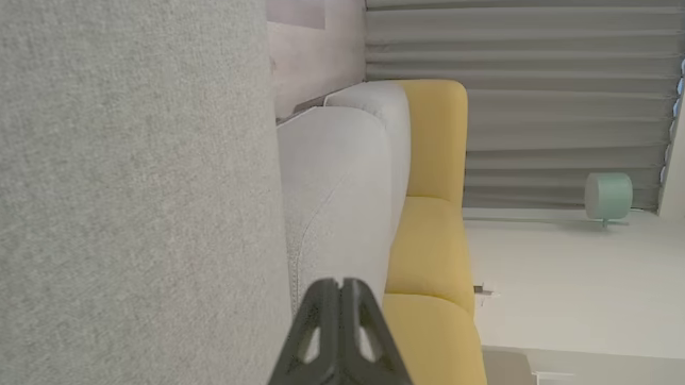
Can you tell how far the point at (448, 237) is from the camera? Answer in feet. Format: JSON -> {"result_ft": 7.5}
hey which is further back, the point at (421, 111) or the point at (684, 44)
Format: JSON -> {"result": "point at (684, 44)"}
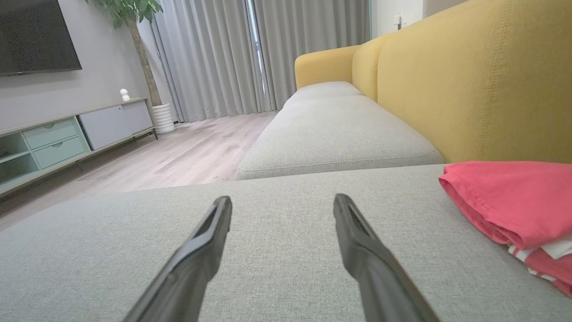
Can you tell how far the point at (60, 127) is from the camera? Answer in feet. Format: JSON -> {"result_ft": 6.2}
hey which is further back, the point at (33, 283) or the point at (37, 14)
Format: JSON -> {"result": "point at (37, 14)"}
